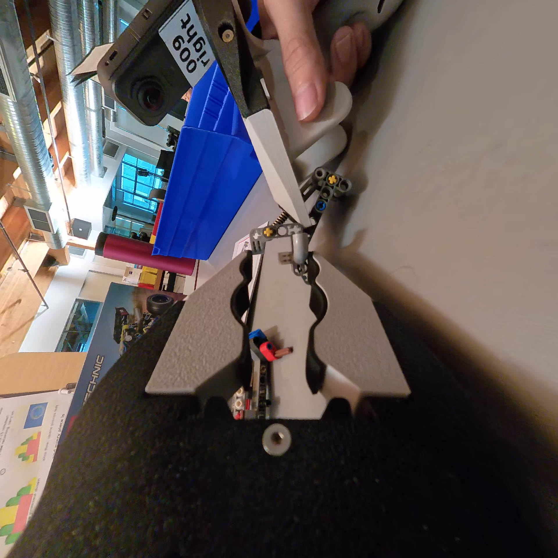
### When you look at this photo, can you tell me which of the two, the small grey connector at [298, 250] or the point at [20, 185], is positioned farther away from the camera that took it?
point at [20, 185]

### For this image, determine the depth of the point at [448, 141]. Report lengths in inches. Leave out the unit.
4.0

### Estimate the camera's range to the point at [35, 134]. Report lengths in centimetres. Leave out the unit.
323.9

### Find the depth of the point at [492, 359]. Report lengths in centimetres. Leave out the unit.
7.4

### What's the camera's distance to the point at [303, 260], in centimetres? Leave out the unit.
12.9

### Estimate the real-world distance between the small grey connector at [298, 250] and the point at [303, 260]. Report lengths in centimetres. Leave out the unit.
0.7

